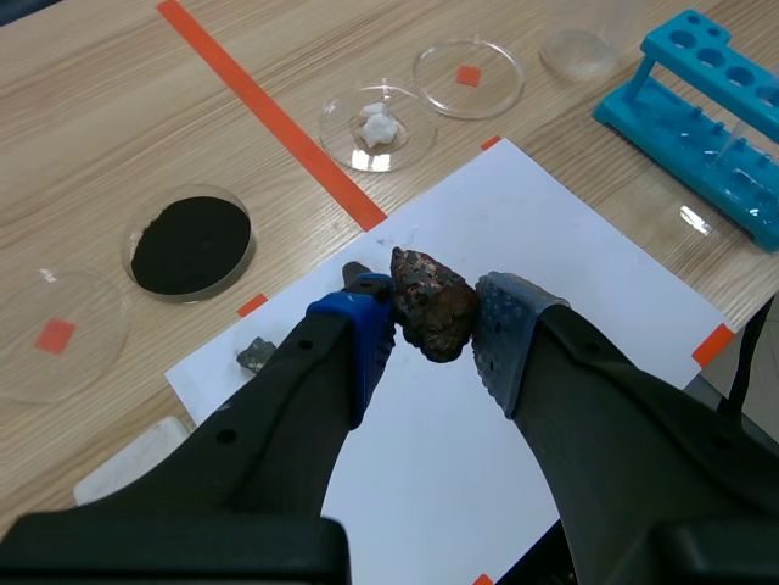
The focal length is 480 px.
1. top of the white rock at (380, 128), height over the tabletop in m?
0.017 m
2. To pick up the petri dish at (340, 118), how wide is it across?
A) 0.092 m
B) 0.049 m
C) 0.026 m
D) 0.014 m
A
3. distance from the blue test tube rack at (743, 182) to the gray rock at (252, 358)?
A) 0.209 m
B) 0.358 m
B
